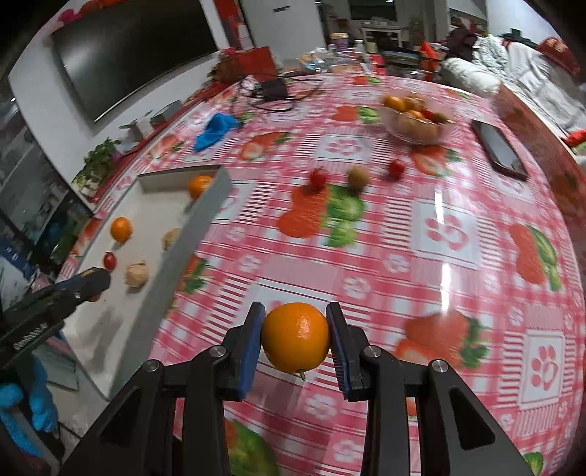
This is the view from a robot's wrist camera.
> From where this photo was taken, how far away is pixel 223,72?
177.1 centimeters
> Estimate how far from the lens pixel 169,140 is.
38.8 centimeters
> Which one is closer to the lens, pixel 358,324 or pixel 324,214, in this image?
Pixel 358,324
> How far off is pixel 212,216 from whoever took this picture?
24.2 centimeters
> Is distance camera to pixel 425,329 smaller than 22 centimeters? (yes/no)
Yes
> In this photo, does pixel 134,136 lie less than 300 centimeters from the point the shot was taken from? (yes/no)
Yes
